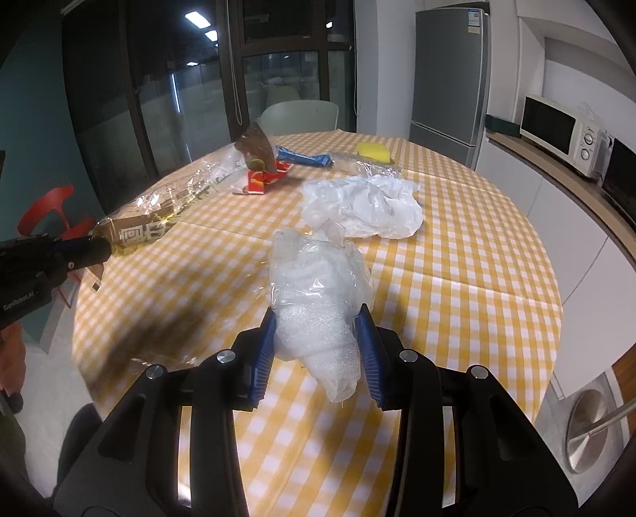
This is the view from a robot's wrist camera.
Camera-to-pixel (269,201) range, in m? Leave out the unit. -> 0.354
Which one's further back, the white bag at (366,207) or the crumpled foam wad at (318,302)? -> white bag
Can you measure the white bag at (366,207) to pixel (254,52), in m? Leave out the unit. -> 1.837
Compute the depth of pixel (422,84) in camera coordinates. [m] Leave out the unit. -> 1.070
